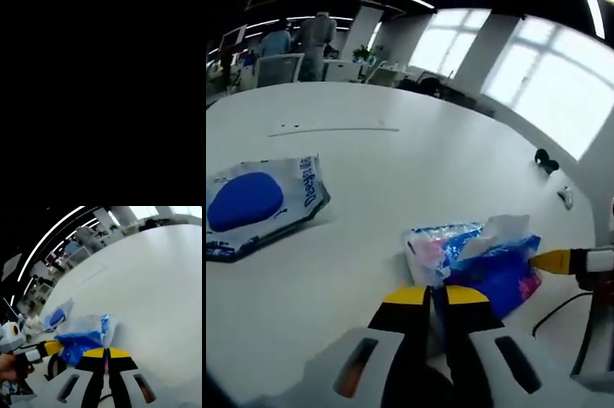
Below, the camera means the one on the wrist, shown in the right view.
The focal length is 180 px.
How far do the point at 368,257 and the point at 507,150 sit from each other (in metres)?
0.700

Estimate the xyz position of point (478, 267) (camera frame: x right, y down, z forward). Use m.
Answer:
(0.051, 0.048, 0.124)

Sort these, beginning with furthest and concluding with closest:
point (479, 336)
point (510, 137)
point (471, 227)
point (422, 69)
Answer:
point (422, 69) > point (510, 137) > point (471, 227) > point (479, 336)

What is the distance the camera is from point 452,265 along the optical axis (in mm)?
118

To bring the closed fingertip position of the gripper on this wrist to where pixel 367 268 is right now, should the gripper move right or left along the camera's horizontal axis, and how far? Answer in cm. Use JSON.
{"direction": "left", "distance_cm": 5.1}

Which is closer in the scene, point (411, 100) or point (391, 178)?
point (391, 178)

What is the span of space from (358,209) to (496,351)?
0.612 feet

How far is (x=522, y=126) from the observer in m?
1.884

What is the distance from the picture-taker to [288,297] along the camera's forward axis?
109 mm

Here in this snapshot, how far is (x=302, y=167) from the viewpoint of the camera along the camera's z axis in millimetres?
193

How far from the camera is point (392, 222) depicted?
203 mm

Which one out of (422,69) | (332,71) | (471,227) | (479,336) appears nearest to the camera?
(479,336)

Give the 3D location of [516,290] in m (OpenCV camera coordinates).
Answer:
(0.102, 0.084, 0.138)

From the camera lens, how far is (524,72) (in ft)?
5.300

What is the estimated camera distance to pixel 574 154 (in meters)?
1.413

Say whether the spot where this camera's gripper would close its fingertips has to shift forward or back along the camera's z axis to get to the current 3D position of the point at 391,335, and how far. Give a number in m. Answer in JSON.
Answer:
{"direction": "back", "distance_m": 0.063}

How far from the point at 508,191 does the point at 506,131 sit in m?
1.001

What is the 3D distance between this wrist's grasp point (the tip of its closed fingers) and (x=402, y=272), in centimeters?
4.6

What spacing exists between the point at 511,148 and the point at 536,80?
2.010 meters

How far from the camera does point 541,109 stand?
162.0cm

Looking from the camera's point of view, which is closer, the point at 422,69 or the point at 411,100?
the point at 411,100

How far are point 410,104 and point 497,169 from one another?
0.438 meters

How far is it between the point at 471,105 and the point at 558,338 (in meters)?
2.493

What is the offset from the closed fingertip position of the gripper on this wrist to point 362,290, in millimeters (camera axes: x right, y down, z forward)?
(-54, 18, 16)

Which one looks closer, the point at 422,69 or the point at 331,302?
the point at 331,302

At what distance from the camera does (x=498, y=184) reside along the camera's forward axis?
1.208ft

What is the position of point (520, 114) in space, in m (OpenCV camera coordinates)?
(1.453, -1.242, 1.880)
